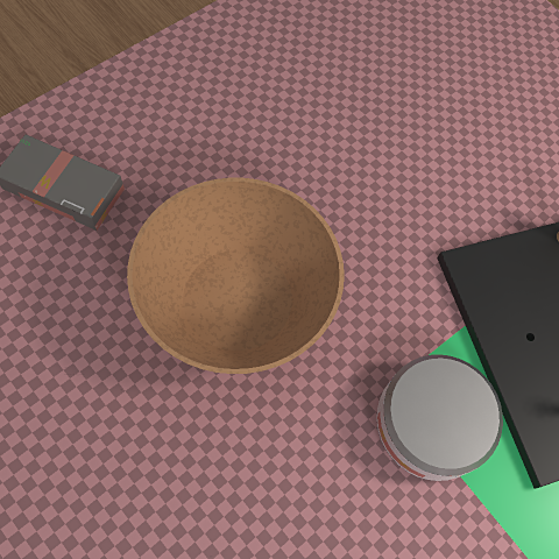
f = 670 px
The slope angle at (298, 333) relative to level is 59 deg.
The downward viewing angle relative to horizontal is 66 deg.
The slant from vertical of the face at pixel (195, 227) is 31 deg.
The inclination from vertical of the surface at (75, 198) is 90 deg.
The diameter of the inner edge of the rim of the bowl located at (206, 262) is 14.2 centimetres.
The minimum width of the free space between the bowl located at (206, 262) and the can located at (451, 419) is 6.2 centimetres.
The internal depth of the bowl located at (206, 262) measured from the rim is 5.4 centimetres.
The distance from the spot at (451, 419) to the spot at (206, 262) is 21.8 centimetres.
